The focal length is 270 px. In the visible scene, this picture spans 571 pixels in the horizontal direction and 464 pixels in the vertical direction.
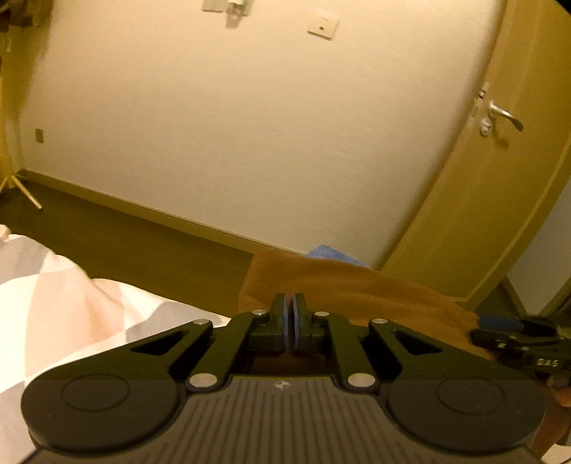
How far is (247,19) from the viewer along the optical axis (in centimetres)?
68.5

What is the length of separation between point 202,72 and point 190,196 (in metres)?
0.568

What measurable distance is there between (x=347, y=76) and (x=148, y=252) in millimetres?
1134

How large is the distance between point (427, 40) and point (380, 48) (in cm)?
18.7

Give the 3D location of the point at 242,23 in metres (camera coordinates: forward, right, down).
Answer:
(0.695, -0.138, -0.769)

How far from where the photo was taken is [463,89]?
0.704m

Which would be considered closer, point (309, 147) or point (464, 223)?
point (464, 223)

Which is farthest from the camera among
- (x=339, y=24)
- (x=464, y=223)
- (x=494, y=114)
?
(x=464, y=223)

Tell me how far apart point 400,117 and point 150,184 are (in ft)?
3.696

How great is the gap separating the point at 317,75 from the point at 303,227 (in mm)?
656

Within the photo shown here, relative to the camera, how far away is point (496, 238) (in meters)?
0.879

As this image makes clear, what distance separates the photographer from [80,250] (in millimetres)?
1052

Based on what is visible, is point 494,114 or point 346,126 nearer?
point 494,114

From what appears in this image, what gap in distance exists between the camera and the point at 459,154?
0.627 meters

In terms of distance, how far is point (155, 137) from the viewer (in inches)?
39.69

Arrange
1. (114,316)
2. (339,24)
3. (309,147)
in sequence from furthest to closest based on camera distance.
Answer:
(309,147)
(339,24)
(114,316)

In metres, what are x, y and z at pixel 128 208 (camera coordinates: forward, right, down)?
(1.258, -0.819, -0.194)

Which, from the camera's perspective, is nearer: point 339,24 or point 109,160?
point 339,24

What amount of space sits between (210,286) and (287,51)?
0.992 metres

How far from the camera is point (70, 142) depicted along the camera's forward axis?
1.037 metres

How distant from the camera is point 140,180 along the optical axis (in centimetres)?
115.6

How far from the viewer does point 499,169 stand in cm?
65.7

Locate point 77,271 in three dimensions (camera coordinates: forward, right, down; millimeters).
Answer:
(281, -273, 36)
